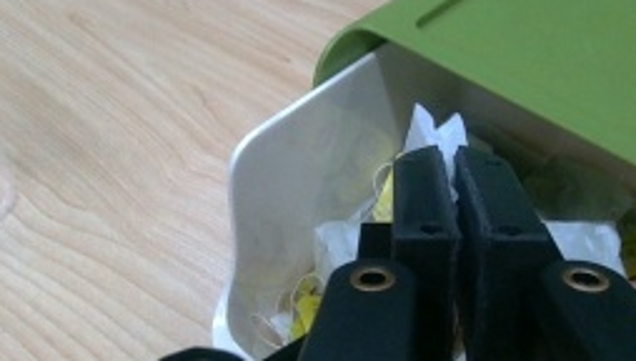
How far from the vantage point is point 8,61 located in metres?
0.35

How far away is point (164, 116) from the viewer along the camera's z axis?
321 millimetres

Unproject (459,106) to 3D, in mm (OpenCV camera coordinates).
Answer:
(61, -32, 229)

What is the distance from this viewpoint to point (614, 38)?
16.1cm

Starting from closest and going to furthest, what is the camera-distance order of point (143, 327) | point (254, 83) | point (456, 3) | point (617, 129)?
1. point (617, 129)
2. point (456, 3)
3. point (143, 327)
4. point (254, 83)

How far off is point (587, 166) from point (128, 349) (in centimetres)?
19.5

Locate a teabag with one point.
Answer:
[431,136]

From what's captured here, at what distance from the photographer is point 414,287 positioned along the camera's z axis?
0.229 ft

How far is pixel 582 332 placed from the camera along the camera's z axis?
5.7 cm

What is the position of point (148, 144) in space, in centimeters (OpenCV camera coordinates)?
(-8.9, -2.0, 30.6)

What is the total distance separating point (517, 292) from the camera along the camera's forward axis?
7.5cm

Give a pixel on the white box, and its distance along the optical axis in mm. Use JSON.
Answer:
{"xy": [276, 151], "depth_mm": 151}

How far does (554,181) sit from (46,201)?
0.764ft

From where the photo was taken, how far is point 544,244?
2.86 inches

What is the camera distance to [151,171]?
0.29 meters

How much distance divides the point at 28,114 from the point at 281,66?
0.14 m

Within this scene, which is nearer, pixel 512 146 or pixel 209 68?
pixel 512 146

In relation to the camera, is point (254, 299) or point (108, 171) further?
point (108, 171)

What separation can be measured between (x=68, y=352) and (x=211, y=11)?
25.4 centimetres
